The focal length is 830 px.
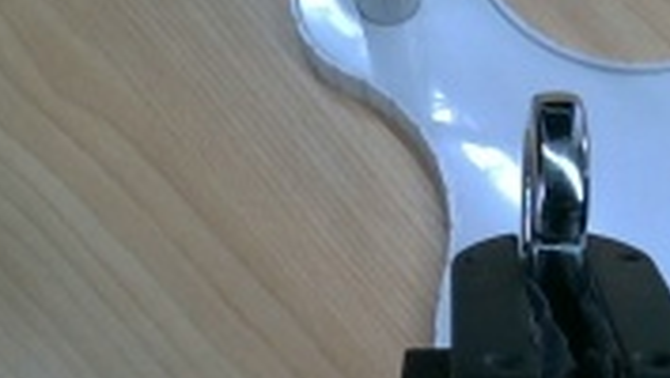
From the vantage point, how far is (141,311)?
0.826ft

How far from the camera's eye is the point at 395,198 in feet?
0.817

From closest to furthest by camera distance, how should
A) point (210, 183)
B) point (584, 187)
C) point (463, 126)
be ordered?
point (584, 187)
point (463, 126)
point (210, 183)

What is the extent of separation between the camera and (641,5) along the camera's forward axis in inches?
10.00

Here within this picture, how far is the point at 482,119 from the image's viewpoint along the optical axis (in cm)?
23.9

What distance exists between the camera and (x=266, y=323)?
0.245 metres

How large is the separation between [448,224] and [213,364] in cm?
7.9

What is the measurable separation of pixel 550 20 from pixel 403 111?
59 mm

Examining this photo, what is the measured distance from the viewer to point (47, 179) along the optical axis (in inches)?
10.52

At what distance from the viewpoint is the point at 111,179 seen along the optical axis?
26.4cm

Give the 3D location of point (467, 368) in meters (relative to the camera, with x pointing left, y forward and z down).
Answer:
(-0.013, 0.078, 0.017)

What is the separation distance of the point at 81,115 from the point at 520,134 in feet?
0.442

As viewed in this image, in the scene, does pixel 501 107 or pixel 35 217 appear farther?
pixel 35 217

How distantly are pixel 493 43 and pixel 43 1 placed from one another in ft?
0.471

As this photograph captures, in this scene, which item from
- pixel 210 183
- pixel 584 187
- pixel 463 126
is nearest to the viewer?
pixel 584 187

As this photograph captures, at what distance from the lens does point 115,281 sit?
0.255m

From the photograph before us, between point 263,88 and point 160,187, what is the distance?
4.3 cm

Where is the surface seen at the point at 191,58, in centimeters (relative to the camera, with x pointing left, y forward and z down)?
(4.3, 27.1, -4.0)

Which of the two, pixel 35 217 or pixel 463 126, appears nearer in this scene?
pixel 463 126

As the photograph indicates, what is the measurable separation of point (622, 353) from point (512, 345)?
1.1 centimetres

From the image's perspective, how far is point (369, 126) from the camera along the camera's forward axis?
0.256 m

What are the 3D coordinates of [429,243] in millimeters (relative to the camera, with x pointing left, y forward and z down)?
(-29, 244, 16)

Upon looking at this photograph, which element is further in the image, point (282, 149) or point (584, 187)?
point (282, 149)
